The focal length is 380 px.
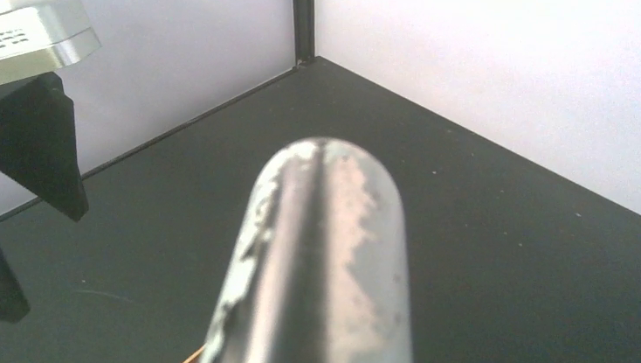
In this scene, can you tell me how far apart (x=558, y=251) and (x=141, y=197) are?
49.7 centimetres

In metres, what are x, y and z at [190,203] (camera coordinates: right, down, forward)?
(-0.164, 0.027, 0.469)

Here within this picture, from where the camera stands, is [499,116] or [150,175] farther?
[499,116]

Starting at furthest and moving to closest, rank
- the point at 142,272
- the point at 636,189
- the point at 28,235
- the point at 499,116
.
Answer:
the point at 499,116 > the point at 636,189 > the point at 28,235 > the point at 142,272

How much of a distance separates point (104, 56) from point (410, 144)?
0.446 meters

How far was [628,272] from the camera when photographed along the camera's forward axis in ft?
1.336

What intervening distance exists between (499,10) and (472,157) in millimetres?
187

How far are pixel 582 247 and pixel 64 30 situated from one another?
501 millimetres

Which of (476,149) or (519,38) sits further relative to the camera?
(476,149)

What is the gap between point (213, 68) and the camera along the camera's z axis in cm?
64.1

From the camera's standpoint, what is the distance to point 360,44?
66.4 cm

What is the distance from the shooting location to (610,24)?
406mm

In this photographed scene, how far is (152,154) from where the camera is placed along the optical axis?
53.4 cm

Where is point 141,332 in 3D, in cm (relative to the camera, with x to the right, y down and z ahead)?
(-17.3, 14.6, 35.5)

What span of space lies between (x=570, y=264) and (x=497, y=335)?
0.127m

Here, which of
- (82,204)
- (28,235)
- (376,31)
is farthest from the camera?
(376,31)

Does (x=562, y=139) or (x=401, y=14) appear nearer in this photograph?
(x=562, y=139)

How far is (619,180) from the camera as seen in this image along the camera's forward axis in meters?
0.479

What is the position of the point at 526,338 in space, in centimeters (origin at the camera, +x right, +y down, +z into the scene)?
(19.0, 14.5, 35.8)

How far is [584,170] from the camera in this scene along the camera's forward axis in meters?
0.501

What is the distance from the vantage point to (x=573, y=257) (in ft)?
1.377

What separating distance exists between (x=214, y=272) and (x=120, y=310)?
9.9 centimetres

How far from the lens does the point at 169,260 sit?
411 mm
